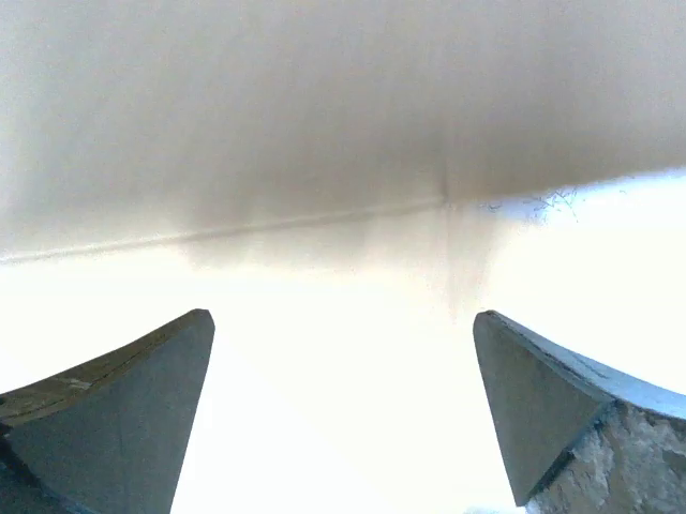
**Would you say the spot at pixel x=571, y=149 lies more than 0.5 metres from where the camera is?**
no

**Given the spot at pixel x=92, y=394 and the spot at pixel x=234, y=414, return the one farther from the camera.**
the spot at pixel x=234, y=414

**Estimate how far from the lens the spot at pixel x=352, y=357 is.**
0.267 metres

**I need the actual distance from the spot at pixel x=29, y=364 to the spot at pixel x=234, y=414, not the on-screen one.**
0.120 metres

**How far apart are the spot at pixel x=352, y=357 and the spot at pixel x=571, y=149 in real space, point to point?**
0.163 metres

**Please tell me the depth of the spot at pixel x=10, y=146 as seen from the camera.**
0.233 metres

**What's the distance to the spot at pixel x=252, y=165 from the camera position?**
0.239 metres

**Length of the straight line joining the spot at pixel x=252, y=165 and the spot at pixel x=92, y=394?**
0.173 metres

